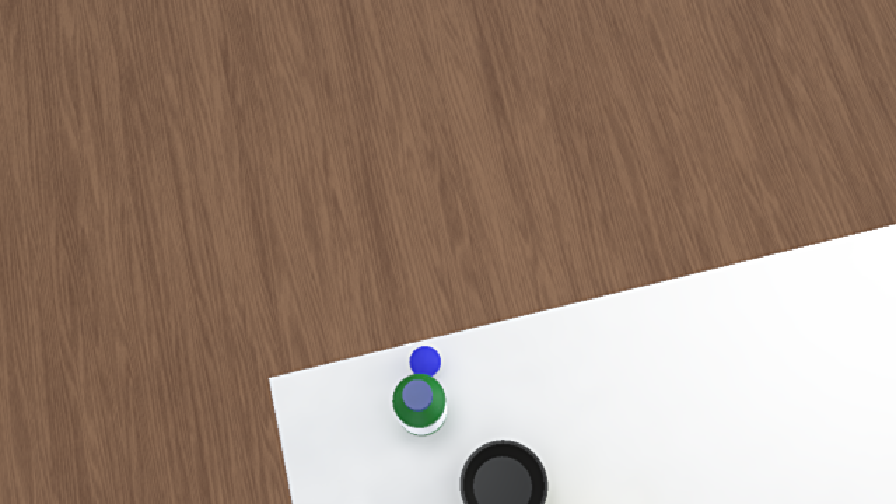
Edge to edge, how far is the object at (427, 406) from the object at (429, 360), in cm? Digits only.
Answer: 0.7
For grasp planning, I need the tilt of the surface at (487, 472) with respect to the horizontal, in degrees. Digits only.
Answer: 1
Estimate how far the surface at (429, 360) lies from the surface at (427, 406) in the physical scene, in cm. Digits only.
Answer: 9.6
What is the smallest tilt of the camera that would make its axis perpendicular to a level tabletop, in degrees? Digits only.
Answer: 18
